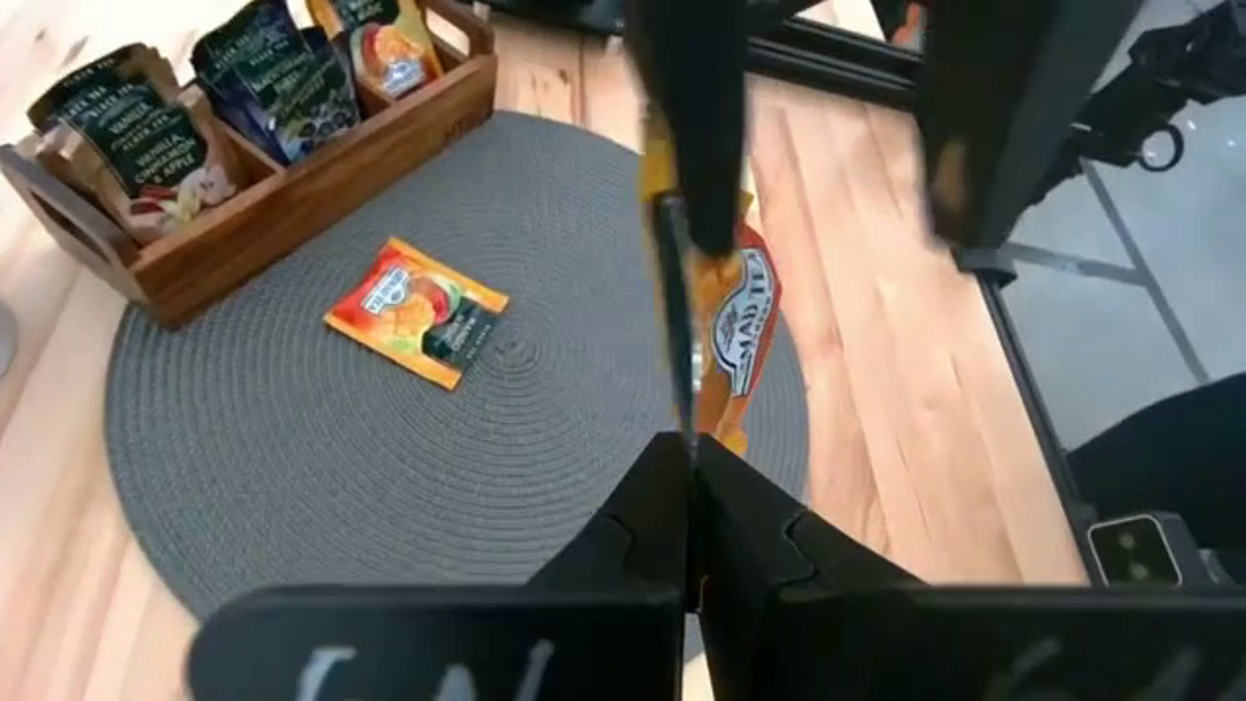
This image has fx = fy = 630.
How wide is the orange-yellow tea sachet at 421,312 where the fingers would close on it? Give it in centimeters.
Approx. 7.2 centimeters.
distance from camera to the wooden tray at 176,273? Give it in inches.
Approx. 11.1 inches.
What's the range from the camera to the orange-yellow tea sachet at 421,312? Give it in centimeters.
Approx. 34.3 centimeters.
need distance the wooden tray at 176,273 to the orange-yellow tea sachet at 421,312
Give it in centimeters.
Approx. 11.1 centimeters.
